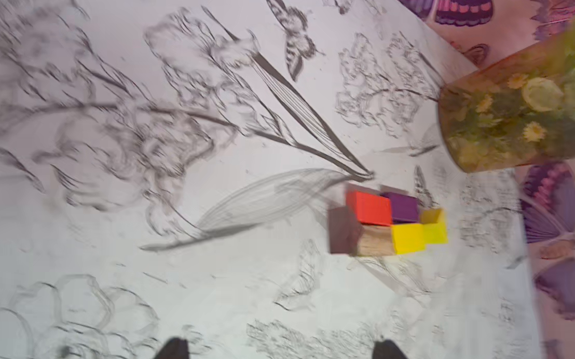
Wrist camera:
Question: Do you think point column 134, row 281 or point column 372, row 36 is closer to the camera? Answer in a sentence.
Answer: I'd say point column 134, row 281.

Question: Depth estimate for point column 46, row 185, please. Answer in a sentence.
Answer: The camera is 8.1in from point column 46, row 185.

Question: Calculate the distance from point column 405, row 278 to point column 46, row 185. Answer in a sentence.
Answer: I get 14.4in.

